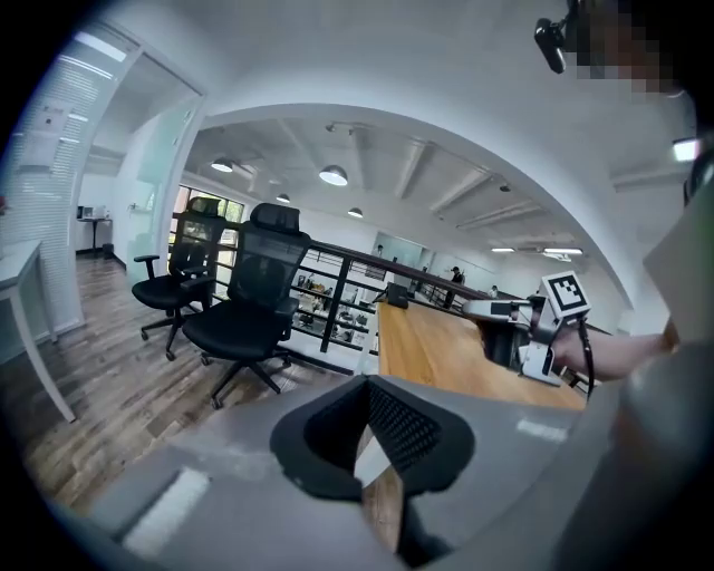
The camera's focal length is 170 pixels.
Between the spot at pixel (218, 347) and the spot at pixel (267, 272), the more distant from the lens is the spot at pixel (267, 272).
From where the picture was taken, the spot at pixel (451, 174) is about three thousand six hundred twenty millimetres away.
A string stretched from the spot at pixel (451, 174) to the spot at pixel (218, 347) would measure five thousand three hundred eighty-seven millimetres.
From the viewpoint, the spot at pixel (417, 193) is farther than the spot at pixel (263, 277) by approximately four thousand two hundred fifty-two millimetres.
